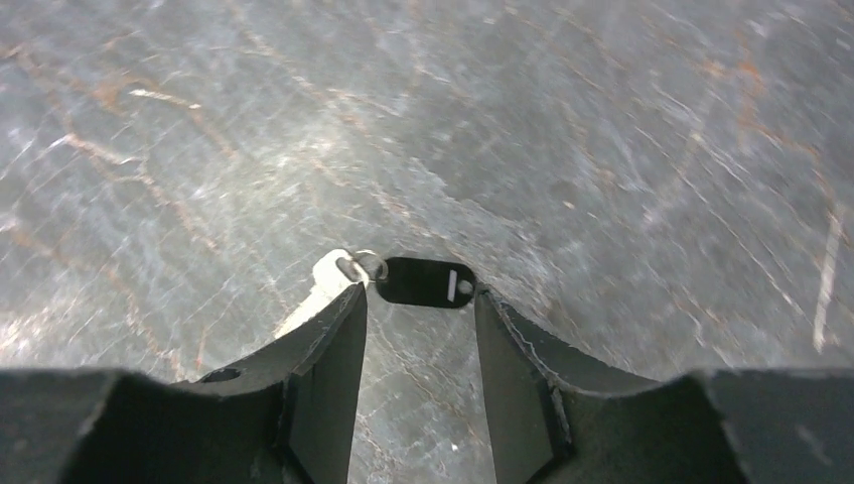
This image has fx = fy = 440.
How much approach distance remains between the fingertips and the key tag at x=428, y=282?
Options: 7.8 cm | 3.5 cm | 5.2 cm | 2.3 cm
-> 3.5 cm
